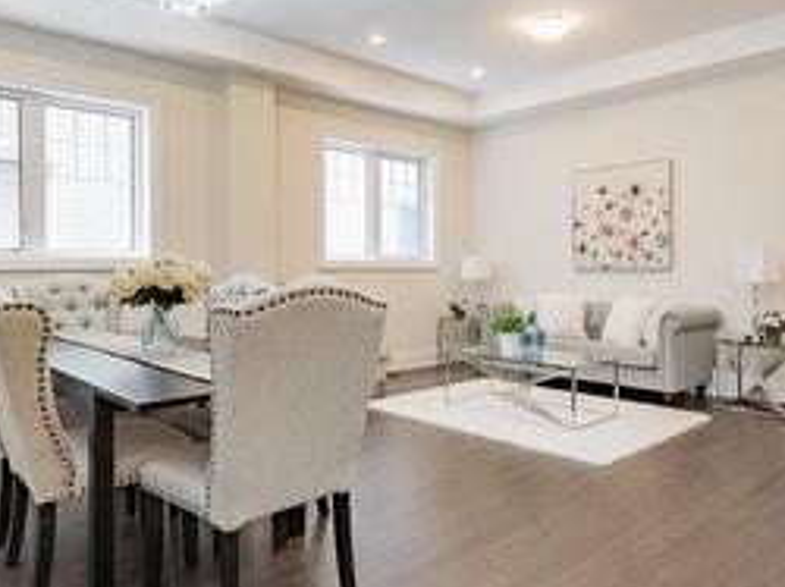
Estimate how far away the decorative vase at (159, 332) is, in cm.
312.3
